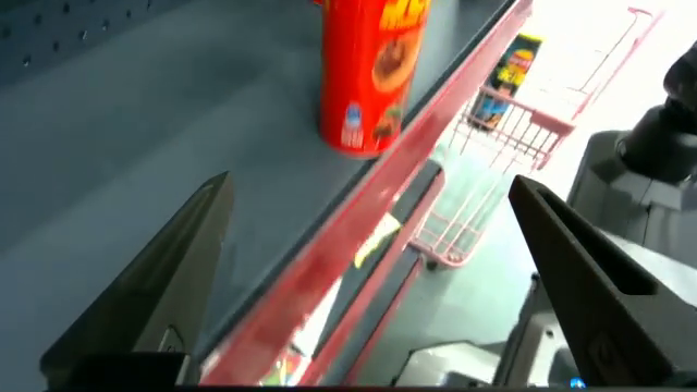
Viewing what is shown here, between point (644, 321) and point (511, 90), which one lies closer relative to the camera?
point (644, 321)

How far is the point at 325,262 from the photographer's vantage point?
0.24 meters

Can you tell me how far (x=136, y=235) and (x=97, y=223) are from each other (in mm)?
29

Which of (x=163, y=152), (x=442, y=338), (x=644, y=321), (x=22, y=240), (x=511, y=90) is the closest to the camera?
(x=644, y=321)

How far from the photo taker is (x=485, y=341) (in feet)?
3.73

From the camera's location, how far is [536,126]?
697mm

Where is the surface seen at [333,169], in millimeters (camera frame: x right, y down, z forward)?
(-10, -24, 265)

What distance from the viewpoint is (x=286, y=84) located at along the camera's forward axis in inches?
12.57

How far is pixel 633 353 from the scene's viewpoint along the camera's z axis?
2.89 inches

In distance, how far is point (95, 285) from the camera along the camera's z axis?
20.6 centimetres

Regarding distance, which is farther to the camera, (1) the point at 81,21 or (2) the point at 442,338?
(2) the point at 442,338

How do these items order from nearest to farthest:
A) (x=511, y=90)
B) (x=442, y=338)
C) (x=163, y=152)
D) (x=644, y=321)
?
(x=644, y=321) < (x=163, y=152) < (x=511, y=90) < (x=442, y=338)

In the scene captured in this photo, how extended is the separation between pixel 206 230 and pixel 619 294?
10.4 centimetres

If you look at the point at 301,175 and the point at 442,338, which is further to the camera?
the point at 442,338

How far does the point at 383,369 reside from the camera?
40.92 inches

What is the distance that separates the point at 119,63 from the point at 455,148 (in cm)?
137.9

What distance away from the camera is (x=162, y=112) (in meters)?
0.29

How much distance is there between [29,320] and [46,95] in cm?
19.9

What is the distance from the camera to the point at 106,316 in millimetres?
70

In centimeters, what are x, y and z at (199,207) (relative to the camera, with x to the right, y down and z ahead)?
(-4.3, 0.2, 10.3)

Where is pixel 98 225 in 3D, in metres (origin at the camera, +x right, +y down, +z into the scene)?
(-0.160, 0.015, 0.228)

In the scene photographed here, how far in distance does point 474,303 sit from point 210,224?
1.23 meters
